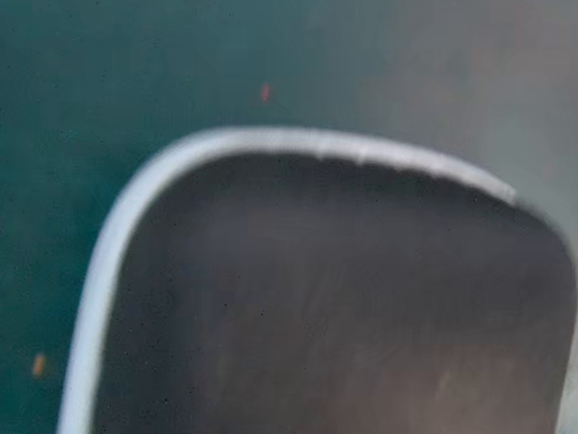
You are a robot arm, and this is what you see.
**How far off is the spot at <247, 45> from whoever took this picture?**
9.9 cm

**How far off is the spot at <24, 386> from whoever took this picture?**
9.4 cm

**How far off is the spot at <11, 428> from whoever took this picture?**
9.4 cm

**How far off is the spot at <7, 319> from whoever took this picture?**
9.2 cm

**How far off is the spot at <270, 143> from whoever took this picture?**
9.9 cm

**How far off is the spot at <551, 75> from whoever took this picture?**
12.2 cm

